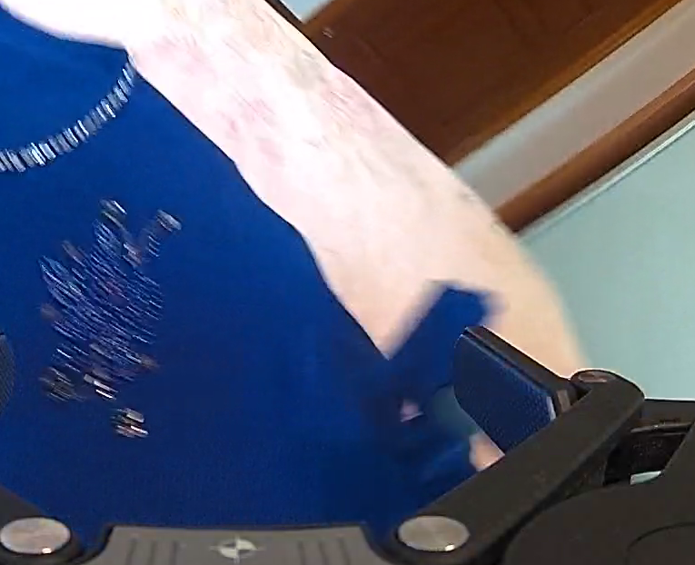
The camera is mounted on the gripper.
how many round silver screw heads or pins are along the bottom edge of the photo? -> there are two, one on each side of the grey piece in the middle.
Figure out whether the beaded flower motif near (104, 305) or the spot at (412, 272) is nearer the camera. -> the beaded flower motif near (104, 305)
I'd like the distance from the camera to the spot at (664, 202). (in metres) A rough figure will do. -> roughly 1.34 m
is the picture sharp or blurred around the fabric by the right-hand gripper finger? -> it's blurred there, like something was moving.
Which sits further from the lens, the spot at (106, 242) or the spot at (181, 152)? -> the spot at (181, 152)
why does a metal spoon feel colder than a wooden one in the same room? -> metal conducts heat away from your hand faster than wood does.
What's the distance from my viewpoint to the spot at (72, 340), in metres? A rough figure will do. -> roughly 0.25 m
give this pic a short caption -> blue embellished fabric seen from a gripper camera
